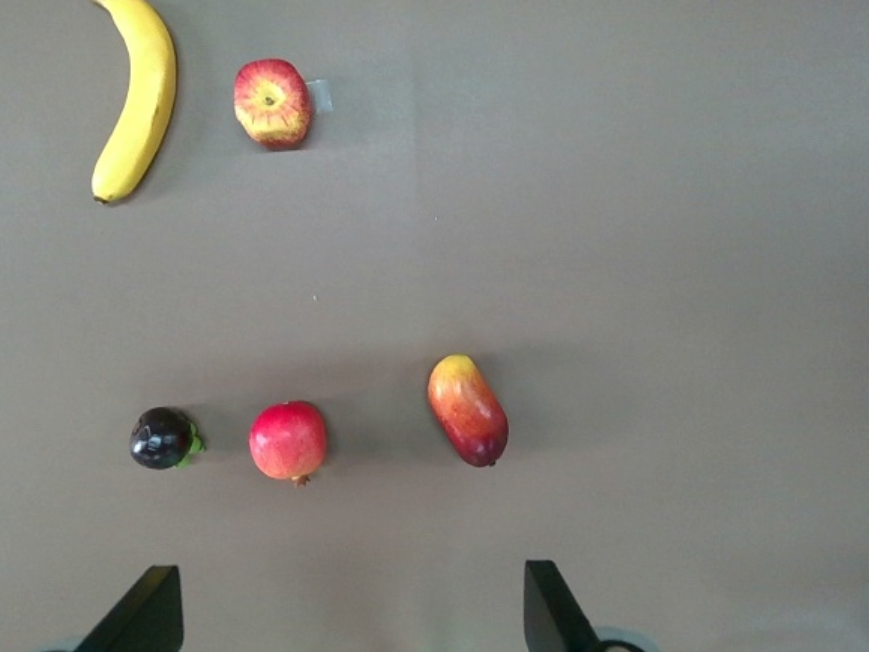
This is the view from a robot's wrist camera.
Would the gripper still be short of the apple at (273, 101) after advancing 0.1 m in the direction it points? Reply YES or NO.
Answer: YES
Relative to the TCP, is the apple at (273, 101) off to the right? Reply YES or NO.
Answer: NO
